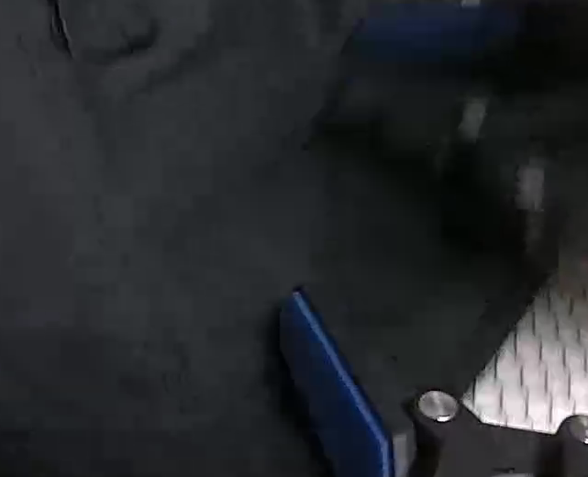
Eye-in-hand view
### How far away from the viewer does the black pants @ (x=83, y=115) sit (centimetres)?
around 15.3 centimetres

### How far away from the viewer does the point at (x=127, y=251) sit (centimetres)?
around 13.9 centimetres

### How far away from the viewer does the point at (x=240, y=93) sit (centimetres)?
around 17.1 centimetres

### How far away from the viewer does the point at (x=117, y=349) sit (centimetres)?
around 12.7 centimetres

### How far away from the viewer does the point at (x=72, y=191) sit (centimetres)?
around 14.2 centimetres

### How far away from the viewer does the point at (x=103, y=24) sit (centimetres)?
around 16.6 centimetres

